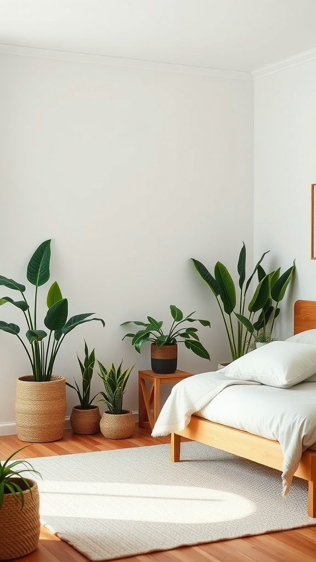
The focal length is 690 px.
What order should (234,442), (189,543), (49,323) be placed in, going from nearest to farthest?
1. (189,543)
2. (234,442)
3. (49,323)

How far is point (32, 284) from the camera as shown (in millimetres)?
4699

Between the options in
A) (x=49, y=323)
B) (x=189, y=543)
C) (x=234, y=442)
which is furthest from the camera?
(x=49, y=323)

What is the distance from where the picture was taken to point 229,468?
156 inches

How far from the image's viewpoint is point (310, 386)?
3.82 m

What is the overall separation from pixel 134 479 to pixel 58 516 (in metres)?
0.65

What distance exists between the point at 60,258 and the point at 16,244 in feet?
1.10

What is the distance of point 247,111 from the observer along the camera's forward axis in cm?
562

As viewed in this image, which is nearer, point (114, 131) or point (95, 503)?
point (95, 503)

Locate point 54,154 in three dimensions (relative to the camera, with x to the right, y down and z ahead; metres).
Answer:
(-0.73, -0.89, 4.88)

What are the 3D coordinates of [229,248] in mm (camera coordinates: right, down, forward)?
(578, -259, 5590)

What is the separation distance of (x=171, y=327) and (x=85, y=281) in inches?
30.6

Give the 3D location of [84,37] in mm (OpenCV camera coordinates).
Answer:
(-489, -1612, 4590)

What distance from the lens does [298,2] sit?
3908 mm

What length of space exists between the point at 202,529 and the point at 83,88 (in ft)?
10.6

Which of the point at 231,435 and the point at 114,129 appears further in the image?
the point at 114,129

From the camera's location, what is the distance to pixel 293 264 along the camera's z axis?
523cm

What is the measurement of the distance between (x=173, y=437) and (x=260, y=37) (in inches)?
104

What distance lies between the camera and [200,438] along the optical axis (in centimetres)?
390

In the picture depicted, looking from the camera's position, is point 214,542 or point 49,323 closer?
point 214,542

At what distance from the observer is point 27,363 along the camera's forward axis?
15.8 ft

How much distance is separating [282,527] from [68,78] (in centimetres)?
335

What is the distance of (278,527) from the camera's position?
9.98 feet
